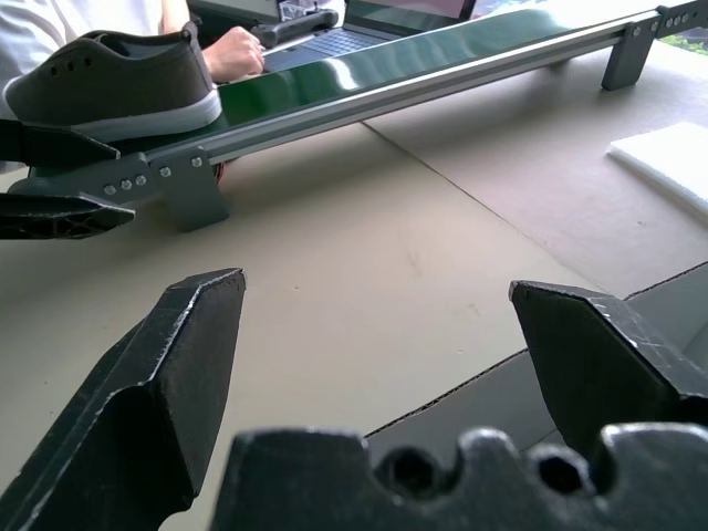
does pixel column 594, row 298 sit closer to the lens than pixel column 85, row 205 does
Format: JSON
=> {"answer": true}
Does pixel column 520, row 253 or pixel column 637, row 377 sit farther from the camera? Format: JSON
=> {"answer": "pixel column 520, row 253"}
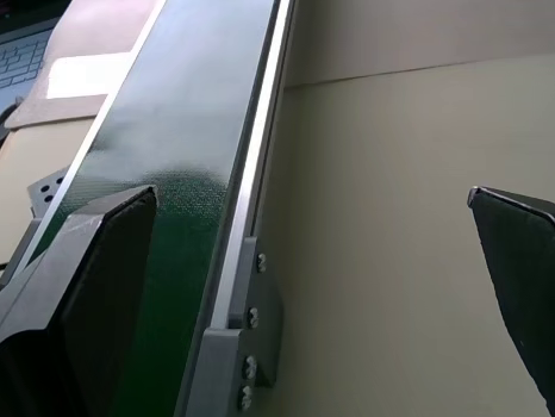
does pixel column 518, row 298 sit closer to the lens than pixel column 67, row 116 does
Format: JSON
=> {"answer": true}
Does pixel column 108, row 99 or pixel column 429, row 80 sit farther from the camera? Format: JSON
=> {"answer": "pixel column 429, row 80"}
